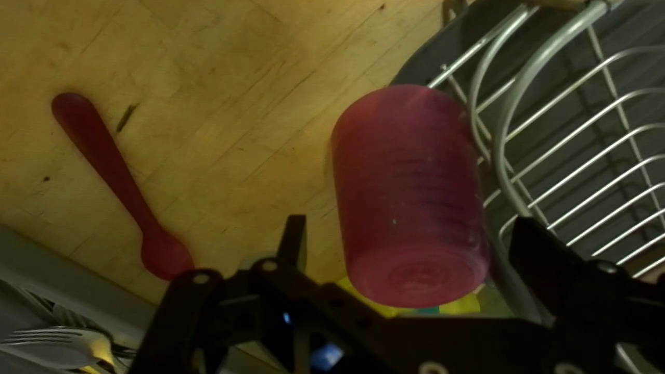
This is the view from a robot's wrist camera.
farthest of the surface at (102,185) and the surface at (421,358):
The surface at (102,185)
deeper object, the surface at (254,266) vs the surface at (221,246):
The surface at (221,246)
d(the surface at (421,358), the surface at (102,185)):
24.5 centimetres
